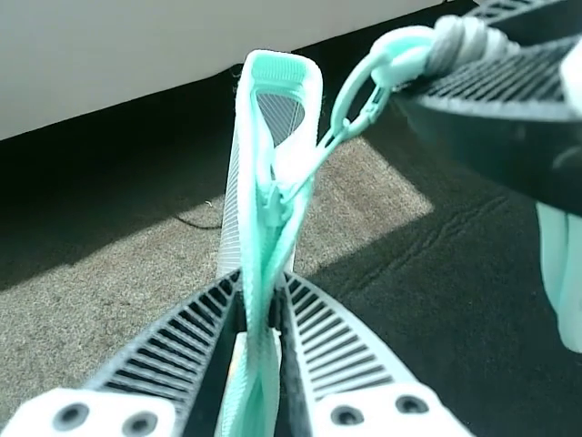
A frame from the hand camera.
From the lens, pixel (8,330) is about 12.8 inches away.
The camera depth at pixel (421,415) is 2.8 inches.
Weighing pixel (7,95) against pixel (525,373) for camera distance, the nearer is pixel (525,373).
Measured from the camera, the closer of pixel (90,127) and pixel (85,364) is pixel (85,364).
Pixel (148,179) lies at roughly 16.4 inches from the camera.
The 3D distance between pixel (525,373) and pixel (90,127) comes to 18.9 inches.
